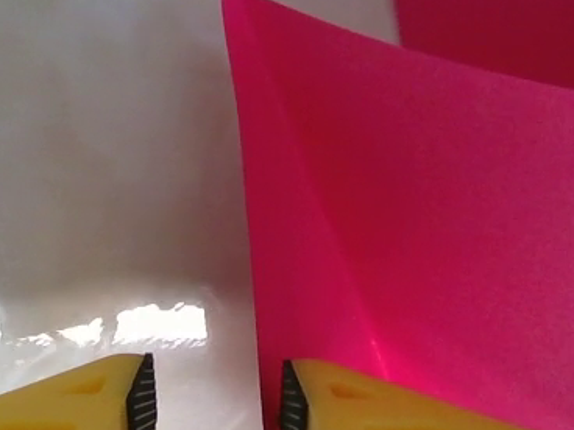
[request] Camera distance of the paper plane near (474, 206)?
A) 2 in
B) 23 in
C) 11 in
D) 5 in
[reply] D) 5 in
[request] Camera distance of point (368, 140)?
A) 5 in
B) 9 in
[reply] A) 5 in
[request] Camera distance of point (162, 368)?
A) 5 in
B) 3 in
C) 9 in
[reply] A) 5 in
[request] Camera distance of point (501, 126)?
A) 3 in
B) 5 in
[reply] B) 5 in
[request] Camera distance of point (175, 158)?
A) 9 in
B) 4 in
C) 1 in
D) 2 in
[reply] B) 4 in
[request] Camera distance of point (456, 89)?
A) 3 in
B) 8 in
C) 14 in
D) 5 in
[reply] D) 5 in
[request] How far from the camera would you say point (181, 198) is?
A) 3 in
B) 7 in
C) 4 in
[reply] C) 4 in
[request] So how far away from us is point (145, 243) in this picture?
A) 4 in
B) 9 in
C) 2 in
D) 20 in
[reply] A) 4 in
